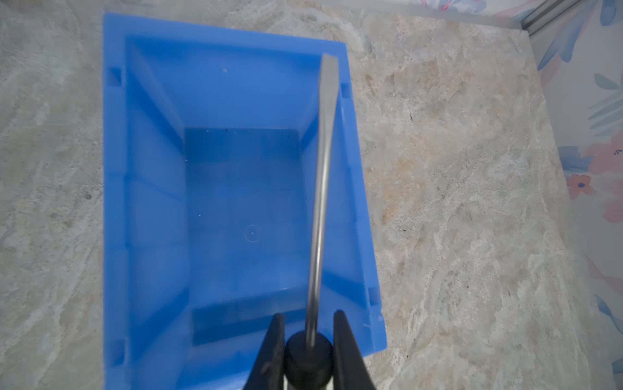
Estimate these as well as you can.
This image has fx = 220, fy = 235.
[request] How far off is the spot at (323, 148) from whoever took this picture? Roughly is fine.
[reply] approx. 3 inches
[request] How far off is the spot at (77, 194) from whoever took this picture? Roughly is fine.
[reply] approx. 8 inches
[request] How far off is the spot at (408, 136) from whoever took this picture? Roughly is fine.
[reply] approx. 12 inches
